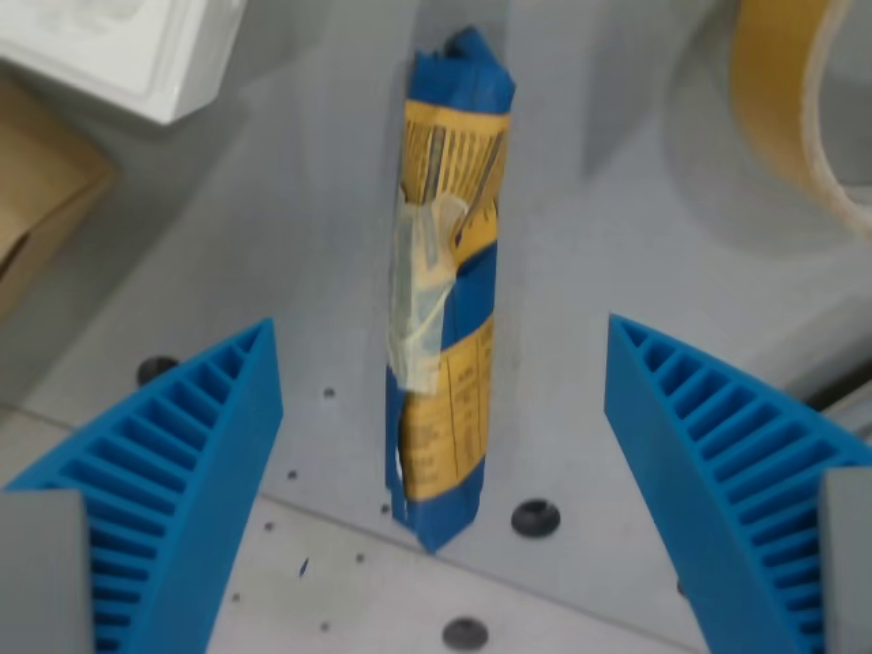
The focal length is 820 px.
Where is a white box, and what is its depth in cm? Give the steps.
Position in the image: (153, 57)
Edges: (12, 61), (226, 61)
Span in pixels = 226 - 12 = 214 px
Real span: about 5.5 cm
Distance from the camera = focal length * real span / span in pixels = 820 * 5.5 / 214 = 21.1 cm
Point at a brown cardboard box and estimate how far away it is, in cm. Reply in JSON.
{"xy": [56, 176], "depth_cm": 21.3}
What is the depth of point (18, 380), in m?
0.278
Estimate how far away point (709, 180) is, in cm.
25.0
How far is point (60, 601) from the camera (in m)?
0.084
